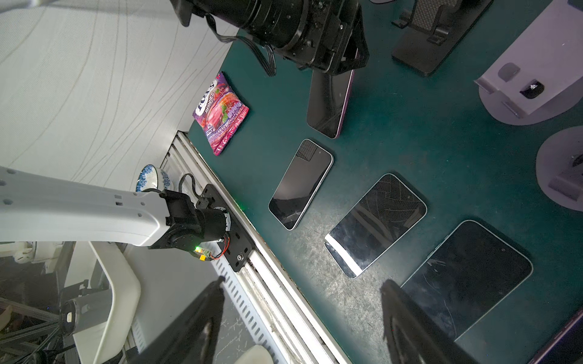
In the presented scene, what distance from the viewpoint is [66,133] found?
44.4cm

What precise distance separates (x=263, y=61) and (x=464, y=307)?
1.168ft

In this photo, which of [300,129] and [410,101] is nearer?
[410,101]

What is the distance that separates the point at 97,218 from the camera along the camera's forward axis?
23.8 centimetres

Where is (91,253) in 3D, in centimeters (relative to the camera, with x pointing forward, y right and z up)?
(72.1, -74.3, -25.6)

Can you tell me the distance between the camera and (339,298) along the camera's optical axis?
31.2 cm

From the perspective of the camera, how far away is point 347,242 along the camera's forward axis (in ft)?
1.014

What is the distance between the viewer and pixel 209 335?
0.083 metres

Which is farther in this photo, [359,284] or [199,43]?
[199,43]

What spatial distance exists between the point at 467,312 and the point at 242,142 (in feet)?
1.484

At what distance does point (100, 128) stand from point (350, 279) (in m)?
0.624

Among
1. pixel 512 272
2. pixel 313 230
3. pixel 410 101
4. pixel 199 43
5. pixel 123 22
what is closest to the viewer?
pixel 512 272

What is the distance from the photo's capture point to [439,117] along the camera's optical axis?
0.903ft

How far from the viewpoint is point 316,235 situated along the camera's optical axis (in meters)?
0.344

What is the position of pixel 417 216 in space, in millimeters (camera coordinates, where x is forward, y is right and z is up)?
(272, 153, -51)

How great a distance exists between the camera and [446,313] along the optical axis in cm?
24.4

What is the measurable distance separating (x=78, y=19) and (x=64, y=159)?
0.937 ft

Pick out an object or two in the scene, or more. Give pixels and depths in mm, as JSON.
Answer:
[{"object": "candy bag", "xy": [221, 113], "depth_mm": 467}]
